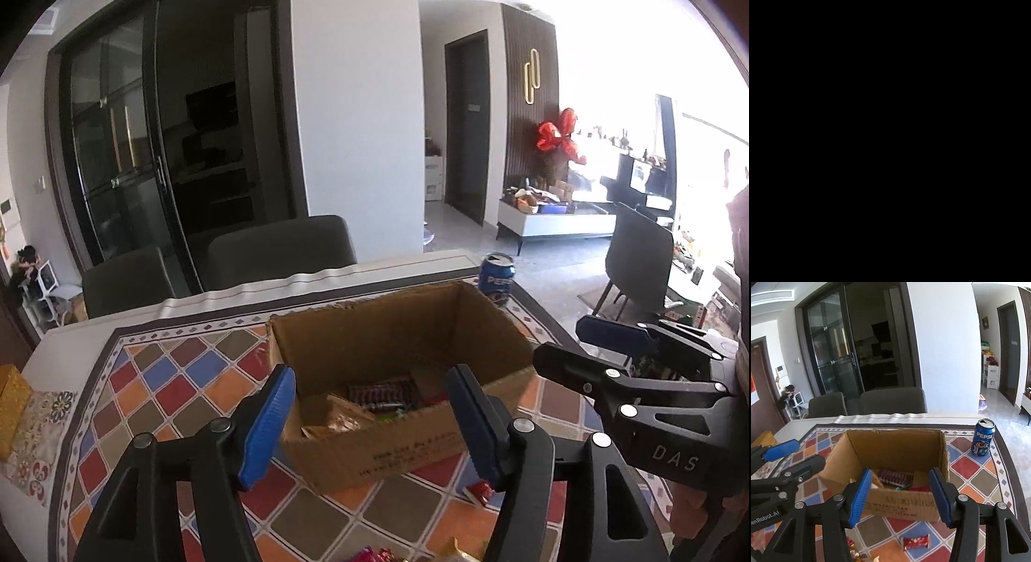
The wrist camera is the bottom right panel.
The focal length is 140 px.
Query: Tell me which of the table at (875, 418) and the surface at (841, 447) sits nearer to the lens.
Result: The surface at (841, 447).
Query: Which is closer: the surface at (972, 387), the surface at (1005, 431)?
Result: The surface at (972, 387).
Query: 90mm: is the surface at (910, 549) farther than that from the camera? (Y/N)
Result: Y.
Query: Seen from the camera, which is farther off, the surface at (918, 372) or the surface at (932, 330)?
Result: The surface at (918, 372).
